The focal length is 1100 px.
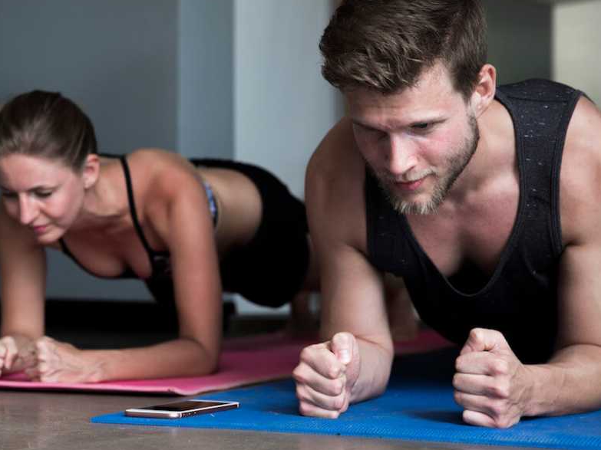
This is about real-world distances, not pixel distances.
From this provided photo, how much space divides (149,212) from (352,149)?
0.80m

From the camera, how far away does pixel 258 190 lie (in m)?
3.23

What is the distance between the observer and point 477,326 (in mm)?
2208

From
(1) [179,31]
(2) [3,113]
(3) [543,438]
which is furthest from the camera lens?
(1) [179,31]

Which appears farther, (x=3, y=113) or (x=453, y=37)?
(x=3, y=113)

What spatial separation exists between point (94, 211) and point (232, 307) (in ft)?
6.23

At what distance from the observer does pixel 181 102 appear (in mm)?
4259

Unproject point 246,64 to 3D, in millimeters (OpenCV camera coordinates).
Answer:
(-225, -665, 4516)

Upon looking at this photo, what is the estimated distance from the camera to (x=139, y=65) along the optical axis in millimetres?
4347

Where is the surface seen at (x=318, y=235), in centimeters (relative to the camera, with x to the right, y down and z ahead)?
(3, 2, 213)

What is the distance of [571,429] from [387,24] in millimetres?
704

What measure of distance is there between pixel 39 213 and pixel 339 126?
77 cm

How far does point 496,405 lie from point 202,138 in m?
2.76

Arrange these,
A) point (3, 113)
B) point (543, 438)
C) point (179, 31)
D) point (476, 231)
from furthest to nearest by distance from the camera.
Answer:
point (179, 31) > point (3, 113) > point (476, 231) > point (543, 438)

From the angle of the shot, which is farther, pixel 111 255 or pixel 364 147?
pixel 111 255

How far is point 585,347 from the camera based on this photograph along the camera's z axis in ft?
6.33

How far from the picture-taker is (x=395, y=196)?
180 cm

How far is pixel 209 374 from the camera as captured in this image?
2.62 metres

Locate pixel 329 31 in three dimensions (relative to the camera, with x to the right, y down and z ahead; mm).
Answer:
(48, -317, 1795)

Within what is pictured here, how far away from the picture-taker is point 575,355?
1906 mm

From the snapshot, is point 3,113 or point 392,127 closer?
point 392,127

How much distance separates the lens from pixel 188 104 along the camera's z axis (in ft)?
14.0

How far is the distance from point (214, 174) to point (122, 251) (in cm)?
35
